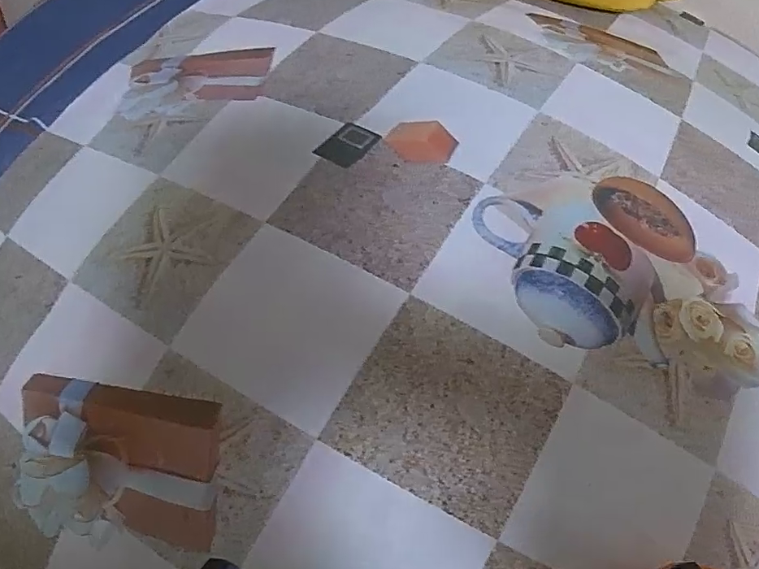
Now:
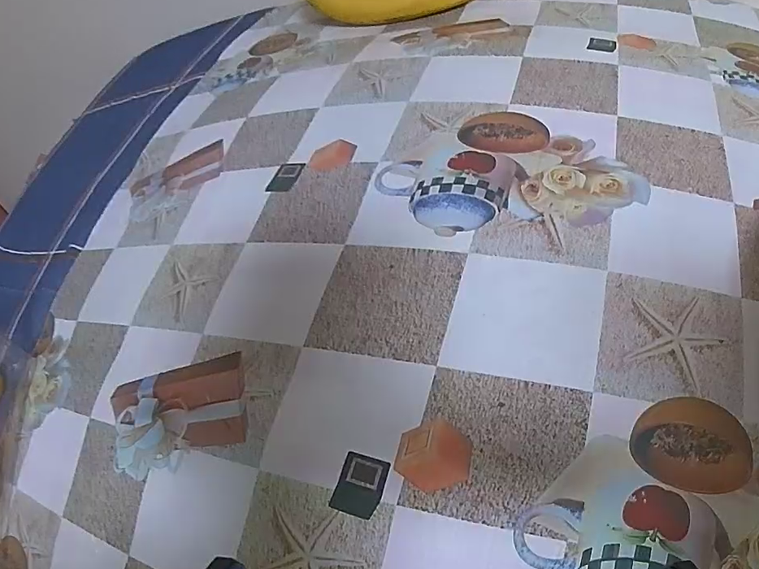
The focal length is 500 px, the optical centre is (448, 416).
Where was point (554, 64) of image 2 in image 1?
[713, 148]
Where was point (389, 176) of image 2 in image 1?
[495, 213]
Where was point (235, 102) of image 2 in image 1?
[307, 5]
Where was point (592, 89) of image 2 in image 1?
[747, 203]
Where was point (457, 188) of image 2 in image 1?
[579, 277]
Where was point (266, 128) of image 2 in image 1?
[340, 58]
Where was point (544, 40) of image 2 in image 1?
[704, 107]
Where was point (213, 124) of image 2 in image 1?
[269, 23]
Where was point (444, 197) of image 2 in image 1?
[561, 282]
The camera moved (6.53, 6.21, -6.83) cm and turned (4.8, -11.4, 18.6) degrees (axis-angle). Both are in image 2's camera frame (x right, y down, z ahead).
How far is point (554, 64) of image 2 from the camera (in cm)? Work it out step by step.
Match in image 1: (713, 148)
Lens distortion: too large to triangulate
Estimated depth ≈ 27.8 cm
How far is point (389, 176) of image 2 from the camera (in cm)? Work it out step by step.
Match in image 1: (495, 213)
Lens distortion: too large to triangulate
Estimated depth ≈ 25.9 cm
